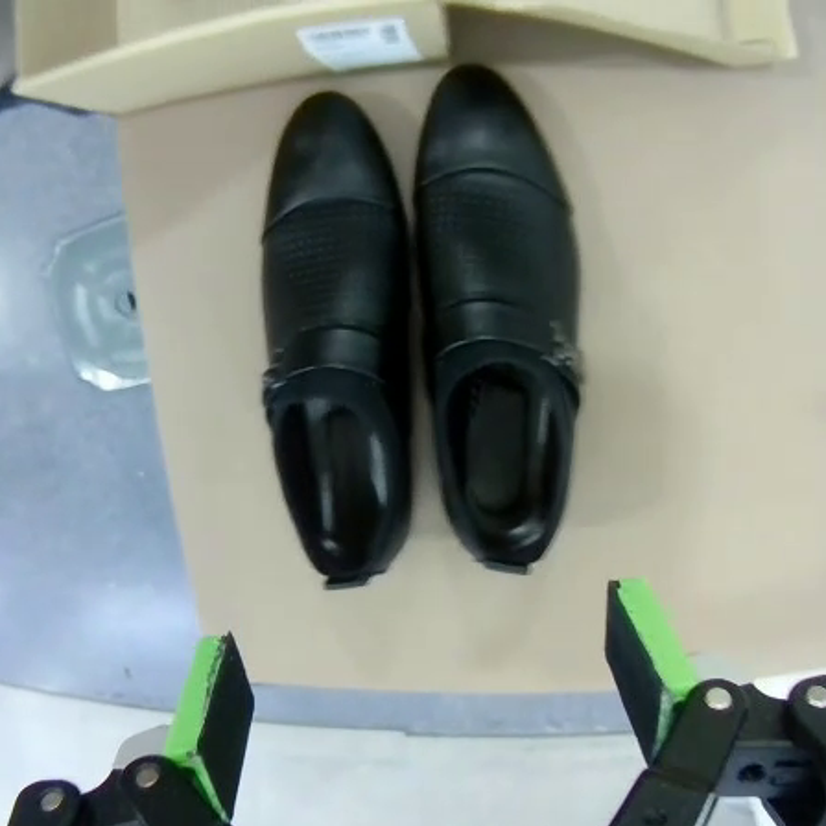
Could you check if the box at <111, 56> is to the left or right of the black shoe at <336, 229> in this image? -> Left
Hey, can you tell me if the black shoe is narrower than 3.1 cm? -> No
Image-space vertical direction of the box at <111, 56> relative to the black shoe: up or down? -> Up
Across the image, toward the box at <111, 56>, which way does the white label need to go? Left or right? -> Left
